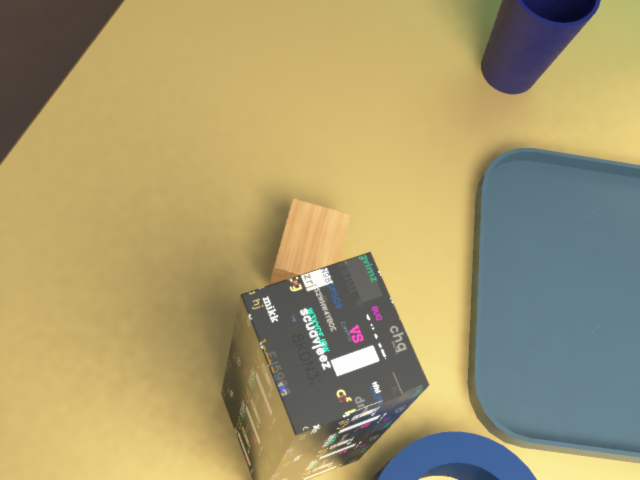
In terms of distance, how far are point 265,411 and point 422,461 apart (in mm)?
141

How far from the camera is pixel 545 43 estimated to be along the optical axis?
700mm

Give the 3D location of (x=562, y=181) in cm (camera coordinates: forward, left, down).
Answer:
(74.9, -18.4, -4.4)

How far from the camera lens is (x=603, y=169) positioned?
2.472 ft

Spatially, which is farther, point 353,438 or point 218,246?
point 218,246

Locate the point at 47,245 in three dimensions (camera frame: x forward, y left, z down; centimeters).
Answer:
(67.6, 18.6, 0.4)

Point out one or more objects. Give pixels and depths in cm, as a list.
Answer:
- box (318, 370): 46.5 cm

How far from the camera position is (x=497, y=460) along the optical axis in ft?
2.007

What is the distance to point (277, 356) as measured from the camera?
1.525 ft

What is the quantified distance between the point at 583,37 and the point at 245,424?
1.439ft

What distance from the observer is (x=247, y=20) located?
770 millimetres

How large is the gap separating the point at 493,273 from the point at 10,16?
3.821ft

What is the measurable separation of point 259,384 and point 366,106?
31.5cm

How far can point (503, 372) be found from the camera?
2.240 ft

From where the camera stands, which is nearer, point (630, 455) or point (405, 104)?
point (630, 455)

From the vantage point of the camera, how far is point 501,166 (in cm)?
74.7

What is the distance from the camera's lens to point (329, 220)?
675 millimetres
